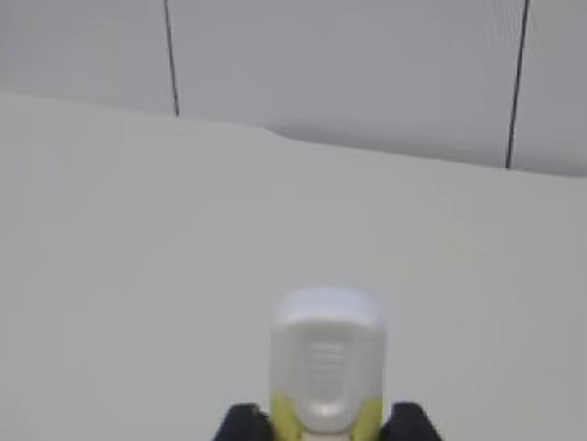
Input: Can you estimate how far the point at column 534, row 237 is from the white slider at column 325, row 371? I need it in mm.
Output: Approx. 659 mm.
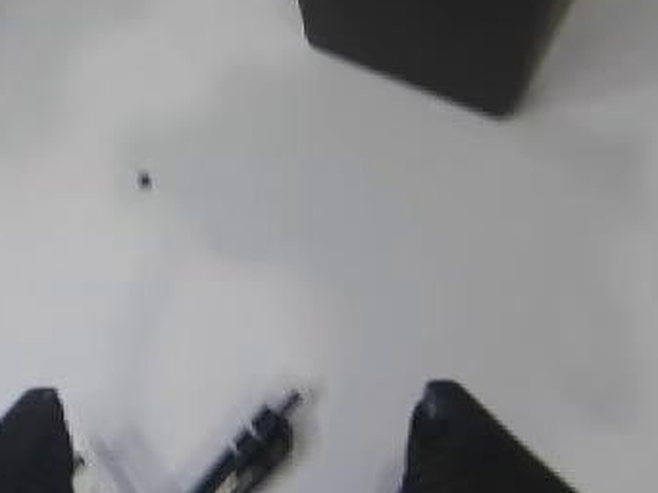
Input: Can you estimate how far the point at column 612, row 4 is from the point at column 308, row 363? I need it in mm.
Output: Approx. 150 mm.
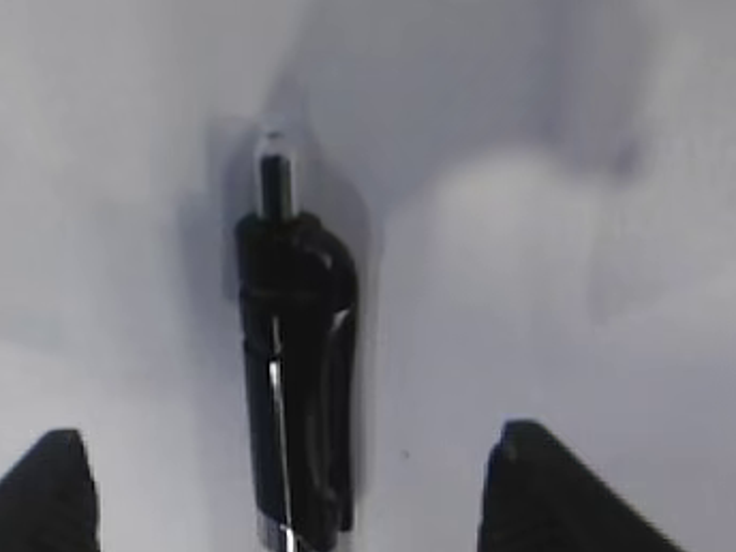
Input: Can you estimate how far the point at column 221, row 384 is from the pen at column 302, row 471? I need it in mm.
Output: Approx. 18 mm.
